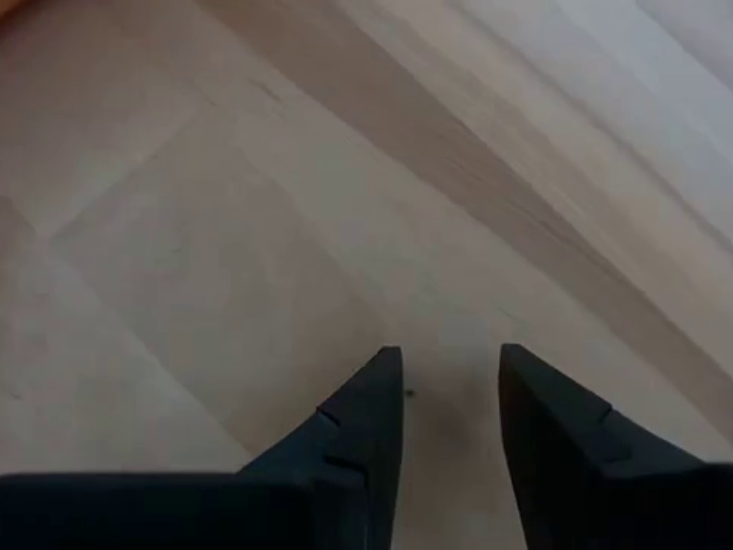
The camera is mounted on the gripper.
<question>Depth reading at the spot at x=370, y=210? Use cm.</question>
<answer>12.1</answer>
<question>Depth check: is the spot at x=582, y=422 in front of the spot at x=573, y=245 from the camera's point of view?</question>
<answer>Yes.</answer>
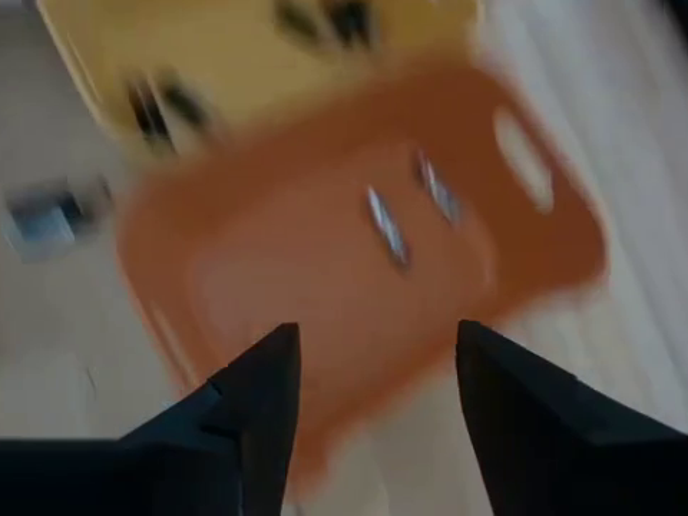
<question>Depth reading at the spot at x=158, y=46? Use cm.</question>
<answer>28.5</answer>
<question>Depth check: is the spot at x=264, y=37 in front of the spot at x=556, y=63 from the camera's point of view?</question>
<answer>Yes.</answer>
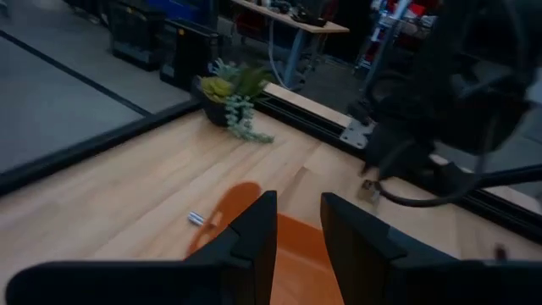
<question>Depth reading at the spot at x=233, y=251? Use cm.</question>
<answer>6.1</answer>
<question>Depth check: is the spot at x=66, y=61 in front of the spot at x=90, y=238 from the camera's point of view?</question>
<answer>No.</answer>
